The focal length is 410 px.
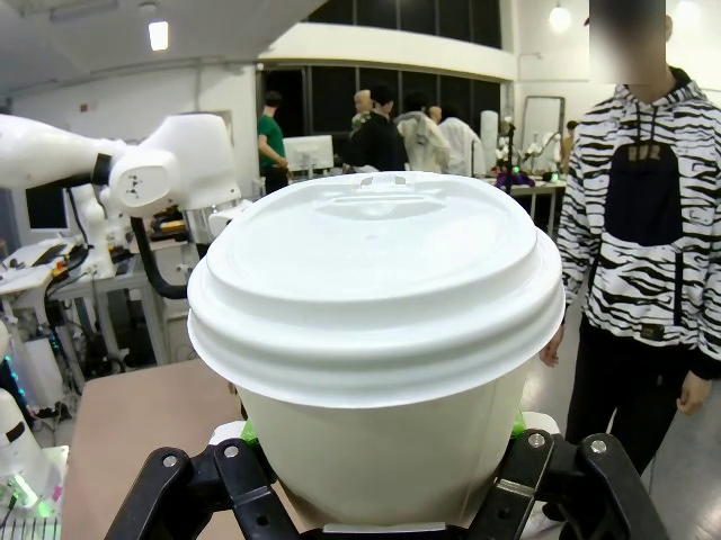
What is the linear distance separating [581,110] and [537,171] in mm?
3316

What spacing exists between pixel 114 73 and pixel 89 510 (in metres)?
6.628

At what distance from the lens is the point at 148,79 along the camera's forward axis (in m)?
5.255

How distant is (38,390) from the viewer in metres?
1.907

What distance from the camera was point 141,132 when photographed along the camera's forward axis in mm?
5459

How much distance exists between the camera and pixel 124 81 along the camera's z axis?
5085mm

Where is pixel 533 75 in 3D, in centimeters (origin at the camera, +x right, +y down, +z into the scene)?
(360.6, -425.7, 730.6)

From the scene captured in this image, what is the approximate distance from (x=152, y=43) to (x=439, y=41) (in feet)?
17.712

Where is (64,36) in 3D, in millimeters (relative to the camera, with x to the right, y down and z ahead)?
(-2786, -2293, 2622)

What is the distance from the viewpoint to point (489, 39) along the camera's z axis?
738.8cm

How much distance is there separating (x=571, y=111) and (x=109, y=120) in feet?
26.406

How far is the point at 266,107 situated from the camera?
414.8cm

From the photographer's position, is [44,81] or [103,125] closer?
[44,81]

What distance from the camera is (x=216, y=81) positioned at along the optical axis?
5778mm

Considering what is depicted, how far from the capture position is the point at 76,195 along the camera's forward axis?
178.5 cm

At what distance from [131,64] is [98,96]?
731mm

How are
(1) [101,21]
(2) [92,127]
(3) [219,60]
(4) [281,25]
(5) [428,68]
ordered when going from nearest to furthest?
(1) [101,21], (4) [281,25], (2) [92,127], (3) [219,60], (5) [428,68]

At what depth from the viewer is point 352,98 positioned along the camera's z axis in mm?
6820

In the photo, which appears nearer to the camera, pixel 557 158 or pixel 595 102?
pixel 557 158

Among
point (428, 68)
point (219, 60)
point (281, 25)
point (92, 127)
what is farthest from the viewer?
point (428, 68)

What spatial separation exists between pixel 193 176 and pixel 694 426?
2576 mm

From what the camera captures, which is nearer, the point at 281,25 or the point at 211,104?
the point at 281,25

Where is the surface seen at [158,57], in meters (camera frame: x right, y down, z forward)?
(-2.916, -3.201, 4.803)
